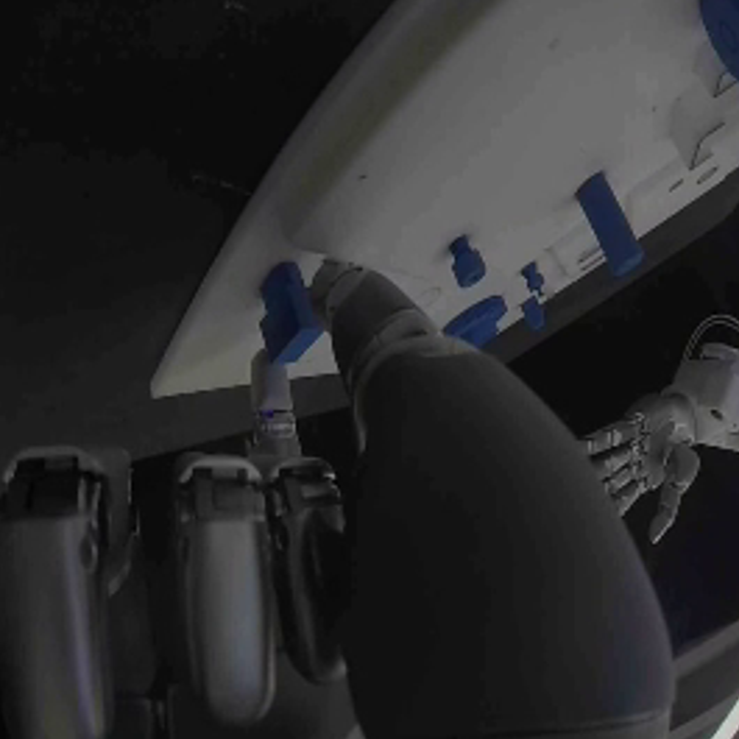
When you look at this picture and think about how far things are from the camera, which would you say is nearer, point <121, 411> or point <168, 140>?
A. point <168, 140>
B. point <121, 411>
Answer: A. point <168, 140>
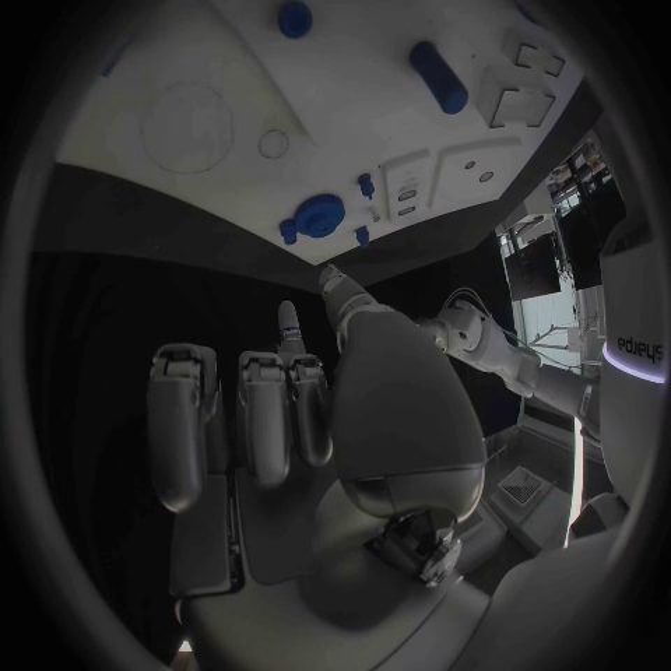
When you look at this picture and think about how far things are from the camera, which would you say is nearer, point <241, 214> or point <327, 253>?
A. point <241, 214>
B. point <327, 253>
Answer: A. point <241, 214>
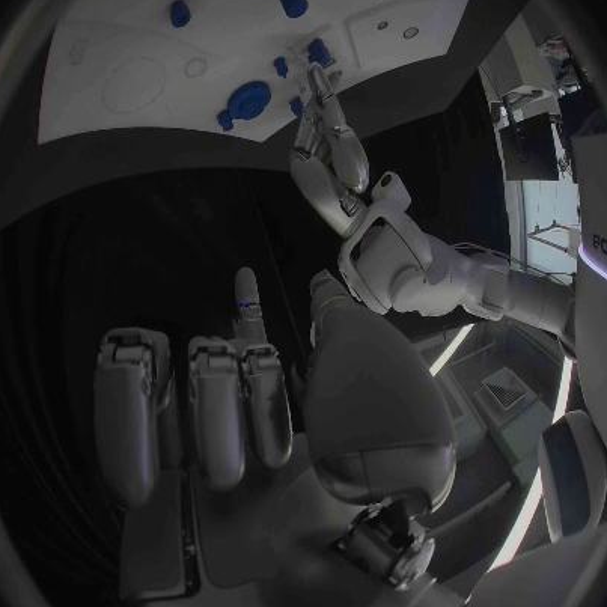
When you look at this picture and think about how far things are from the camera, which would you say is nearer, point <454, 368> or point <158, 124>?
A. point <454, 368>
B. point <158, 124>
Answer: B. point <158, 124>
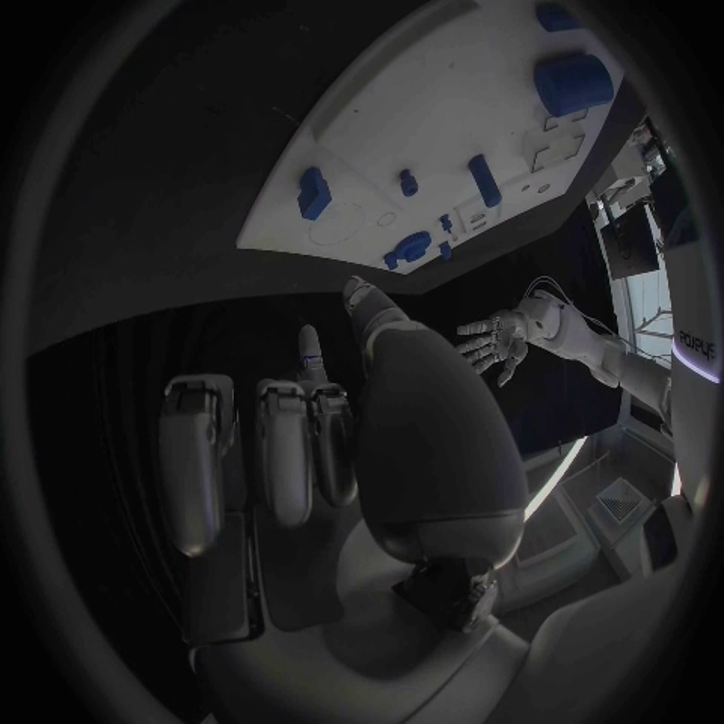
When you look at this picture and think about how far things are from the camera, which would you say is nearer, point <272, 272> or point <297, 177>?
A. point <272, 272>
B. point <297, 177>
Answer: B. point <297, 177>
